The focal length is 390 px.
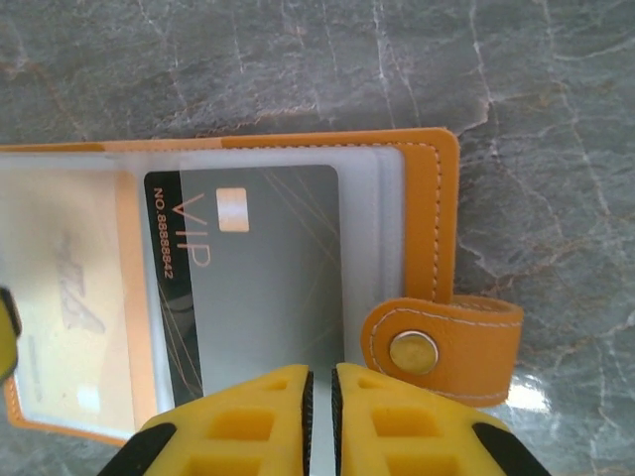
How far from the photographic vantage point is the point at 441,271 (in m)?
0.087

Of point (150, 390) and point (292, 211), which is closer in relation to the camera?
point (292, 211)

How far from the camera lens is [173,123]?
0.368 ft

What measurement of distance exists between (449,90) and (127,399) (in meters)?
0.131

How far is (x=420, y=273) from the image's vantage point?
88 mm

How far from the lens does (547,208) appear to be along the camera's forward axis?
89 millimetres

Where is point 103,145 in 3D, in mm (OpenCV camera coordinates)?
(-63, -26, 111)

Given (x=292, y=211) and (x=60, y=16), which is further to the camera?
(x=60, y=16)

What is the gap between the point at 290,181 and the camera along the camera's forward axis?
9.1 centimetres

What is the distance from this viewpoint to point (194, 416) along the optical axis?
6.6 centimetres

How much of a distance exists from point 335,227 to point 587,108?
60 millimetres

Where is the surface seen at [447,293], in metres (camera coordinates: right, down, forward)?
(0.029, 0.013, 0.088)

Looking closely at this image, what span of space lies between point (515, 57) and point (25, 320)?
0.540 feet

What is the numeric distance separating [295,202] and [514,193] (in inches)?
2.02

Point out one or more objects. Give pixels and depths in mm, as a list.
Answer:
- snap strap [442,342]: 79 mm

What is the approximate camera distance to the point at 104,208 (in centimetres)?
11.2

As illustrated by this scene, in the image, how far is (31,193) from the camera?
11.8cm
